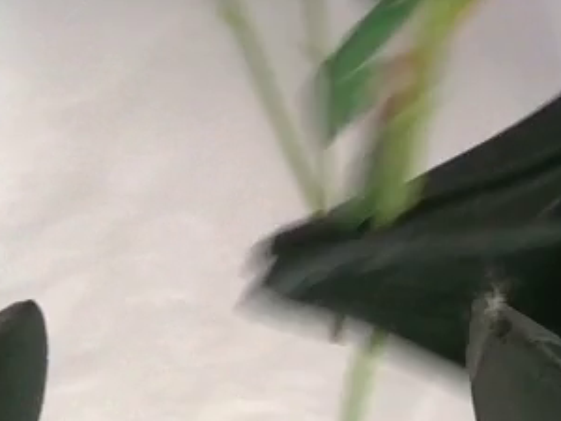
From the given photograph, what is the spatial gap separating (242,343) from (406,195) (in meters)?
0.288

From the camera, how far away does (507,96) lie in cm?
67.0

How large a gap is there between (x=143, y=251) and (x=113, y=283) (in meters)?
0.025

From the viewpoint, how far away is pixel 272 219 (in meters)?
0.496

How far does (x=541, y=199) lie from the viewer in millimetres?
185

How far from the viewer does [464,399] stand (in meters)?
0.588

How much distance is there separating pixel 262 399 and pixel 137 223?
0.428 feet

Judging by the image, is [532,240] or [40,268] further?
[40,268]

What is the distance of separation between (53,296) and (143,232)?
0.062 meters

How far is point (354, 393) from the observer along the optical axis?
52.1 centimetres

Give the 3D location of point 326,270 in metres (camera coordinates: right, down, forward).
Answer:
(0.011, 0.015, 0.199)

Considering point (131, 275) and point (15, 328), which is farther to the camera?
point (131, 275)

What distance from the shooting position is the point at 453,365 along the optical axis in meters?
0.224

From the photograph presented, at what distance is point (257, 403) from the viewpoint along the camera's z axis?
47.3 centimetres

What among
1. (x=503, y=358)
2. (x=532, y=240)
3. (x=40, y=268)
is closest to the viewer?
(x=503, y=358)

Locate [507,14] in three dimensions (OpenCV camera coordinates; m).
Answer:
(0.192, -0.166, 0.685)

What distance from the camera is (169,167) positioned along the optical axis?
455 mm

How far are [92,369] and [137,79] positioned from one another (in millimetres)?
160

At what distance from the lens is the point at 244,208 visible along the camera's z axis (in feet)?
1.590

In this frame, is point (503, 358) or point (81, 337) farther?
point (81, 337)

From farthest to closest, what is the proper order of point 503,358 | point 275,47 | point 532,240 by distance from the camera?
point 275,47
point 532,240
point 503,358

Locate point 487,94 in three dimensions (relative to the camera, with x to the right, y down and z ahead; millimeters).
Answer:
(166, -94, 653)

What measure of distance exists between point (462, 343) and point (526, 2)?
0.557 meters
